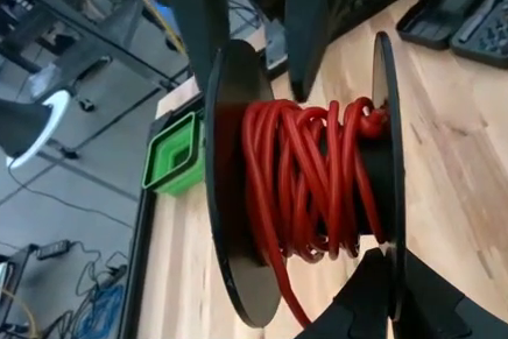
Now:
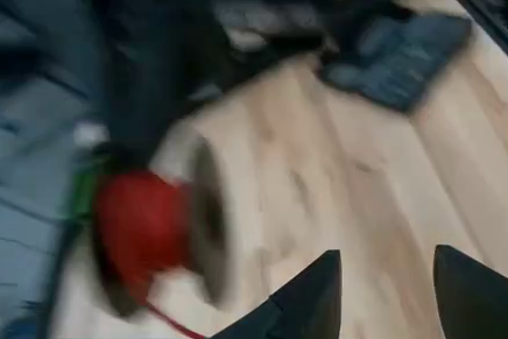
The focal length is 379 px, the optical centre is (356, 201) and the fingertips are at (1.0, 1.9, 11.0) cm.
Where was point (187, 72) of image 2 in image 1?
[328, 9]
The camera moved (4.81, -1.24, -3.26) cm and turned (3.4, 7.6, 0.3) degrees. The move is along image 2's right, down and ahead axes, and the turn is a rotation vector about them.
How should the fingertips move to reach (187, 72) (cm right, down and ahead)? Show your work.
Match in image 1: (328, 9)
Lens distortion: small
Corrected for the turn = (328, 9) rotated by (-3.4, -7.6, -0.3) degrees = (277, 34)
Shift in x = 277 − 187 = 90 px
Pixels from centre = 277 − 356 = -79 px
Depth = (focal length × move right − pixels from centre × move ahead) ÷ shift = (379 × 4.81 − (-79) × (-3.26)) ÷ 90 = (1822.99 − 257.54) ÷ 90 = 1565.45 ÷ 90 = 17.4 cm
Right of the camera = (x − centre x) × depth ÷ focal length = (187 − 356) × 17.4 ÷ 379 = -7.8 cm
Down from the camera = (y − centre y) × depth ÷ focal length = (72 − 201) × 17.4 ÷ 379 = -5.9 cm
From the fingertips = (right, down, depth) − fingertips = (-7.8, -5.9, 17.4) − (1.0, 1.9, 11.0) = (-8.8, -7.8, 6.4) cm
Between the fingers? no
